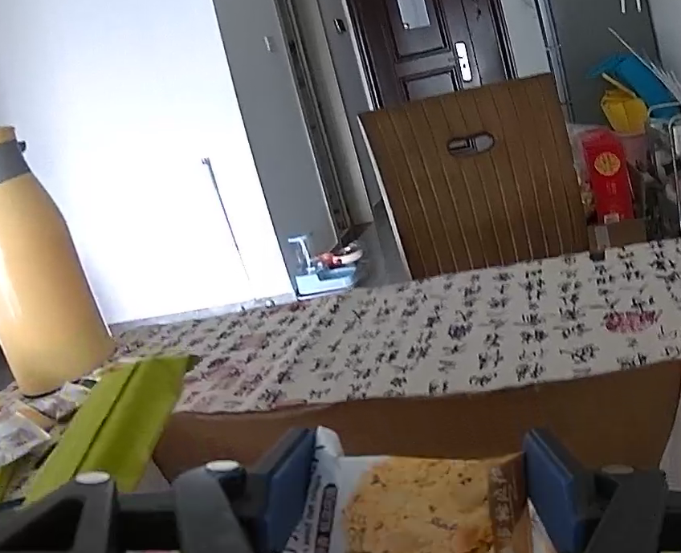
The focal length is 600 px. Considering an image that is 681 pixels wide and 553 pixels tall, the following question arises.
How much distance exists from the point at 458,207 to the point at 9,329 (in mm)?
811

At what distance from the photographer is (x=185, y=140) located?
9.273 ft

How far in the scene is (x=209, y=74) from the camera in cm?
268.0

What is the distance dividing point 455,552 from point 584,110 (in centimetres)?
297.1

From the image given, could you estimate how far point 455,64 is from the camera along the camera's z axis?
441.2 cm

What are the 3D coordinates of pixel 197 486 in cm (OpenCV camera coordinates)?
(-2.3, 3.2, 8.8)

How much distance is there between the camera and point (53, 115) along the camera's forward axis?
2.978 meters

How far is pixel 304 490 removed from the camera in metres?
0.119

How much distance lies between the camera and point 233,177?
2.831m

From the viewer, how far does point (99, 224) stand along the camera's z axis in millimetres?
3138

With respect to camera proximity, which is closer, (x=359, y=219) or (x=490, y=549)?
(x=490, y=549)

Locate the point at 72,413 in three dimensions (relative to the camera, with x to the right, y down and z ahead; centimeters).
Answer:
(-27.4, 13.4, 55.1)

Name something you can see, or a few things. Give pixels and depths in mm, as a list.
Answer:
- tablecloth (660, 300): 439 mm
- cookie packet (419, 525): 111 mm

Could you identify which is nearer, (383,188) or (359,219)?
(383,188)

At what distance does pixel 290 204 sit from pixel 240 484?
3.057 meters

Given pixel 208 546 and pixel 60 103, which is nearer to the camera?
pixel 208 546

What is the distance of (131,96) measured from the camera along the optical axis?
9.245ft

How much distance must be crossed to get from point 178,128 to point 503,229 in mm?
2123
